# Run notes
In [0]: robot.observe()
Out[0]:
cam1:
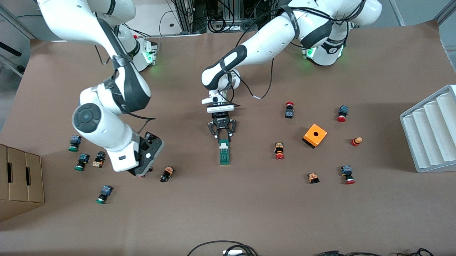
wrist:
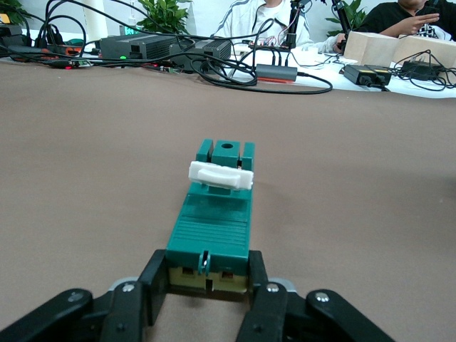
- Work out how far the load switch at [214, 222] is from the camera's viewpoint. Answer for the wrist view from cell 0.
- ~16 centimetres
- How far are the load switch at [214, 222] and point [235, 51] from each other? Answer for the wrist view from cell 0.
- ~90 centimetres
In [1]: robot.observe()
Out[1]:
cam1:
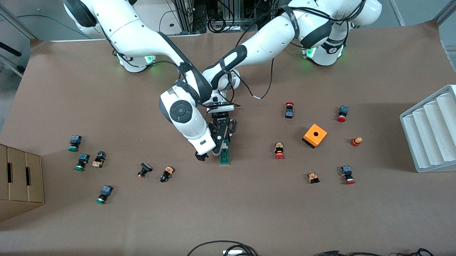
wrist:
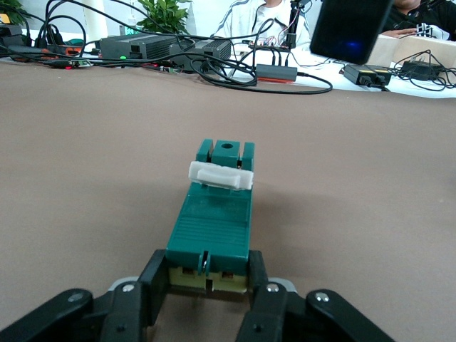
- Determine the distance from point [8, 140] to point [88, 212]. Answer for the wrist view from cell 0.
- ~17 centimetres
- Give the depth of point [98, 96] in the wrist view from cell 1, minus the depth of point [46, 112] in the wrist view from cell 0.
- 8 centimetres
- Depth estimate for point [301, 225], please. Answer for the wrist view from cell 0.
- ~21 centimetres
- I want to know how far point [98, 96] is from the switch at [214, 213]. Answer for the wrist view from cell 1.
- ~38 centimetres
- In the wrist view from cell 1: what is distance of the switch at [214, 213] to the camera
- ~16 centimetres
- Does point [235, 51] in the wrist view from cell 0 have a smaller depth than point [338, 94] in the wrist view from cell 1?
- nope
